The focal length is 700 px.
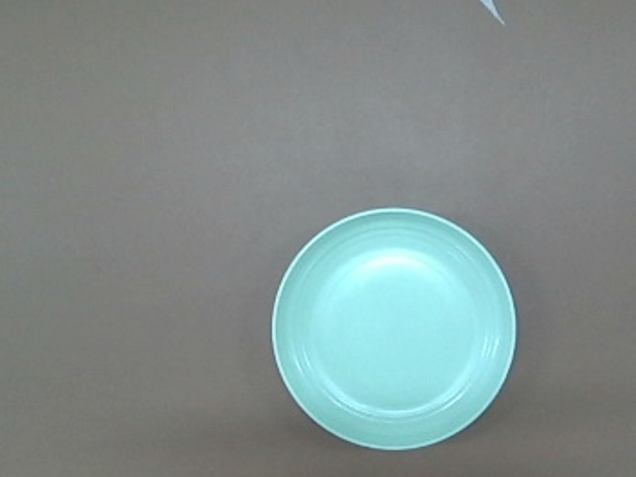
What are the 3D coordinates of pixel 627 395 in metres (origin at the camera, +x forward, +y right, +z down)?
(0.562, 0.262, 0.132)

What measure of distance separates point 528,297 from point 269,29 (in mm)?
309

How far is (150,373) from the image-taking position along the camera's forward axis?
0.600 metres

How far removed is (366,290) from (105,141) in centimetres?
25.2

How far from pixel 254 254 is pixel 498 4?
0.942ft

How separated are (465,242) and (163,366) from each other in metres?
0.276

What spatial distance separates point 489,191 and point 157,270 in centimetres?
28.6

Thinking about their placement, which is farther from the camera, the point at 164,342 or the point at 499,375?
the point at 164,342

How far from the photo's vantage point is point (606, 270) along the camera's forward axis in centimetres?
56.8

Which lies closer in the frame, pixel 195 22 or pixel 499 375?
pixel 499 375

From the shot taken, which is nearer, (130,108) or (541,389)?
(541,389)

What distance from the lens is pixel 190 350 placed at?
59.8cm

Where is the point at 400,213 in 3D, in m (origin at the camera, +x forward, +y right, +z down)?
(0.558, 0.066, -0.019)

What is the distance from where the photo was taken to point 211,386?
0.595m

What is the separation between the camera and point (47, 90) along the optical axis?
2.015ft

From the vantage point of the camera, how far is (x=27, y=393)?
60.9 centimetres

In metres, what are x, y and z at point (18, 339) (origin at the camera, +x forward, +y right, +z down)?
(0.611, -0.256, 0.088)

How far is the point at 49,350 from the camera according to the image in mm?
609

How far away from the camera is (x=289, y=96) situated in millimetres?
596

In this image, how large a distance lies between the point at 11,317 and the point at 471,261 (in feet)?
1.289

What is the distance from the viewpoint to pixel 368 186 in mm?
588
